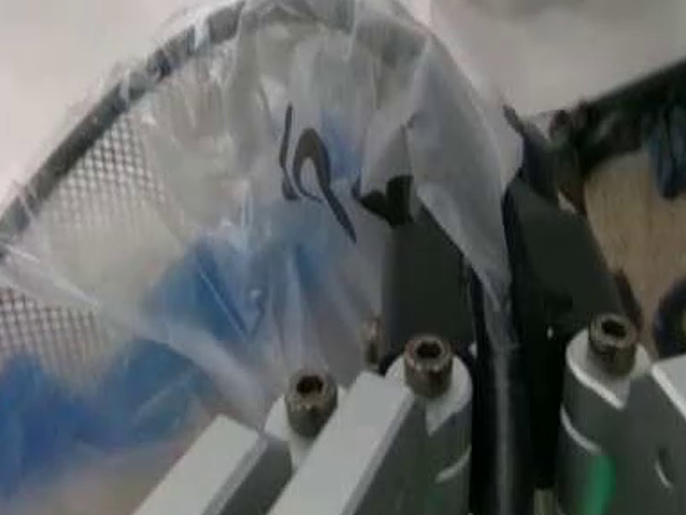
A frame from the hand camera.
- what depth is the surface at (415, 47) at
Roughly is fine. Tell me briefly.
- Somewhere near 13 centimeters.
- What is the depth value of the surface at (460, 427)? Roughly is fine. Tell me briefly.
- It's 9 centimeters away.
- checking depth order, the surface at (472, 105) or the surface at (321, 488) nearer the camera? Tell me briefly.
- The surface at (321, 488) is closer.
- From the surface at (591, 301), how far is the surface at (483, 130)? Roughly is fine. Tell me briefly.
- Best guess: 4 centimeters.
